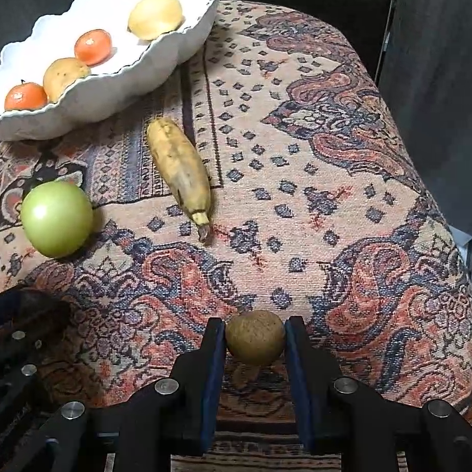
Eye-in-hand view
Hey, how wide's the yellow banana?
0.9 in
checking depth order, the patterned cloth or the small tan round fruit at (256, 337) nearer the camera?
the small tan round fruit
